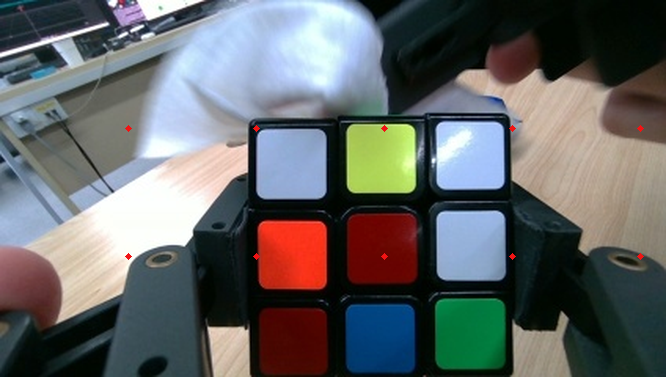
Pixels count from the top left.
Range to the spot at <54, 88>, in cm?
123.2
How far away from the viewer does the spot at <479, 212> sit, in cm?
8.0
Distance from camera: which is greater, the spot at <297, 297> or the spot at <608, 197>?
spot at <608, 197>
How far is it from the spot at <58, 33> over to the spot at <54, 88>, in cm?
47.6
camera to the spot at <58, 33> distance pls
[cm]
151.0
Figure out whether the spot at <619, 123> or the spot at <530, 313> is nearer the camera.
spot at <530, 313>
